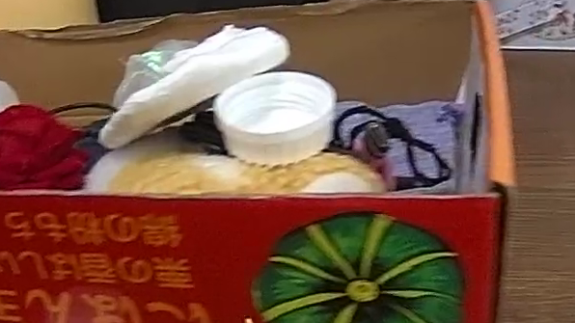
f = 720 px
For the tin at (559,5) to reach the red cardboard box at (115,261), which depth direction relative to the camera is needed: farther or closer? closer
Looking at the gripper camera image, is the large white lid narrower than 0.07 meters? yes
Taking the red cardboard box at (115,261) as the fixed target, in which direction, right or left, must the tin at (559,5) travel within the frame? left
Taking the red cardboard box at (115,261) as the fixed target, in which direction, right or left, must the large white lid travel within the frame? left
